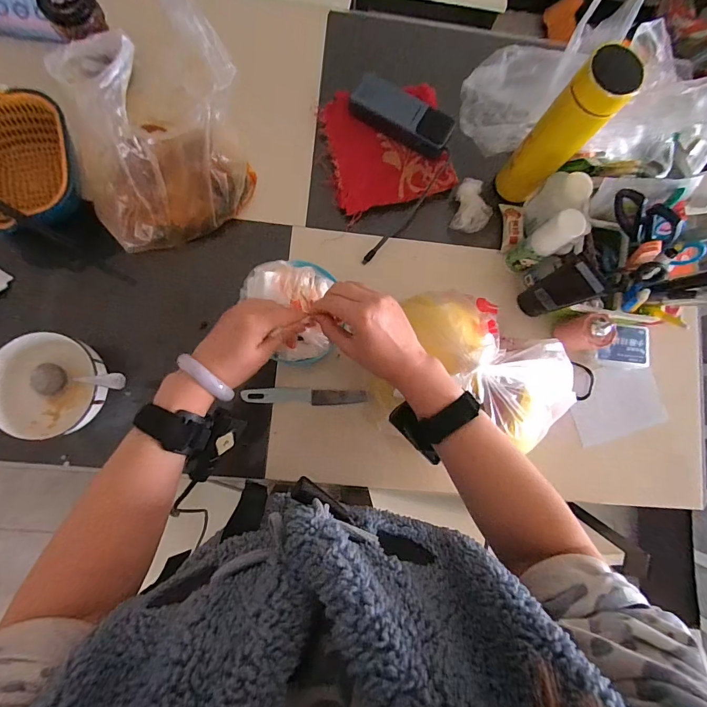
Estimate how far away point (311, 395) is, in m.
0.552
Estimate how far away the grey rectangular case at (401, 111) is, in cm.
59.0
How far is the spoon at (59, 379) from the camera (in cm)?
47.2
